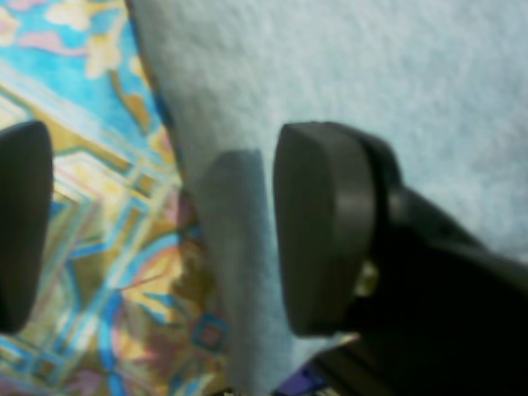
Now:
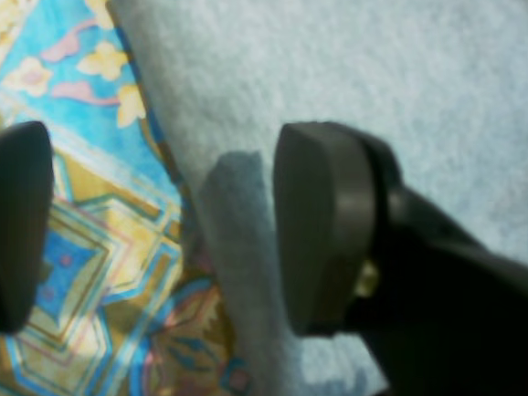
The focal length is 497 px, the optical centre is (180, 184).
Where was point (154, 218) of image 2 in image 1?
[124, 171]
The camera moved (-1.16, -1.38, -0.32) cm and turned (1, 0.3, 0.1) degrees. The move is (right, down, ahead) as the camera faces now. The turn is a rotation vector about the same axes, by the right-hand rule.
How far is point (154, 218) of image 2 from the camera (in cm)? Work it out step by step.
In image 1: (124, 171)
Lens distortion: small
Without the rotation = (124, 171) rotated by (-1, -0.3, -0.1) degrees = (121, 180)
Parallax in y = 180 - 218 = -38 px
Pixels from centre = 180 - 184 = -4 px
Depth = (focal length * move down - pixels from centre * move ahead) / parallax = (497 * (-1.38) - (-4) * (-0.32)) / (-38) = (-685.86 - 1.28) / (-38) = -687.14 / (-38) = 18.1 cm
